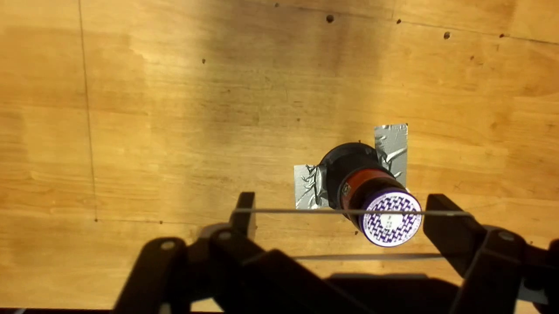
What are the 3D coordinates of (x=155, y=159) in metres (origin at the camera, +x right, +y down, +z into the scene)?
(-0.169, 0.001, 0.431)

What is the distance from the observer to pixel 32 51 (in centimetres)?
38.4

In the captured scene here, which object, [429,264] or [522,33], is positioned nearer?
[522,33]

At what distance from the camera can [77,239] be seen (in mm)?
456

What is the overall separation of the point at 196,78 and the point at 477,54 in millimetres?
375

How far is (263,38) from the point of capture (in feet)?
1.316

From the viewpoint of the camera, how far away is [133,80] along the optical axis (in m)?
0.402

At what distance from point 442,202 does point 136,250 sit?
17.45 inches

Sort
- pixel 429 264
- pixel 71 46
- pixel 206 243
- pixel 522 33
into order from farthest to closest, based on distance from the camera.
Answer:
pixel 429 264
pixel 522 33
pixel 71 46
pixel 206 243

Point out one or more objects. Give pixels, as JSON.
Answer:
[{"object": "rubber band", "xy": [279, 211]}]

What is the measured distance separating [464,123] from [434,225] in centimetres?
37.9

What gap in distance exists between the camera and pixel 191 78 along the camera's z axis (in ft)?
1.334

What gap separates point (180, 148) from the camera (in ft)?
1.410

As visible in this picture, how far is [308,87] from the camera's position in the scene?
16.72 inches

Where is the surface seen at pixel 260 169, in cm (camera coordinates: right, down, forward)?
(-2.8, 1.5, 44.9)

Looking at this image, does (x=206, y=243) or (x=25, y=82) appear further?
(x=25, y=82)

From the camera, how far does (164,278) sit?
0.088 m

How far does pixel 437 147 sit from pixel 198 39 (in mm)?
362
